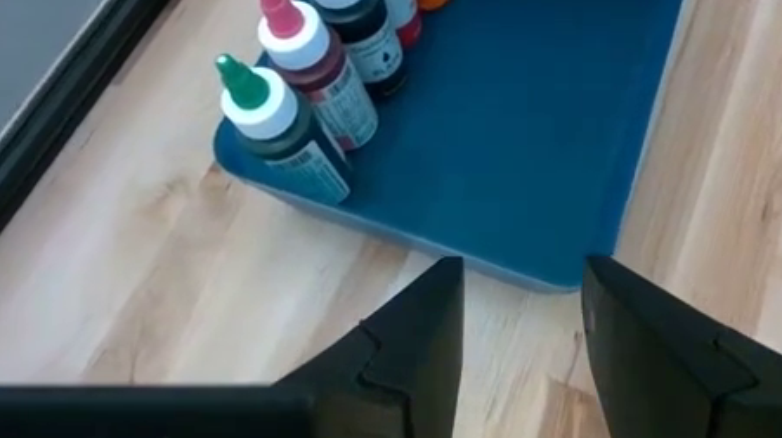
the small bottle at 273,118 width, estimated: 0.031 metres.
viewer distance to the small bottle at 273,118: 0.228 metres.
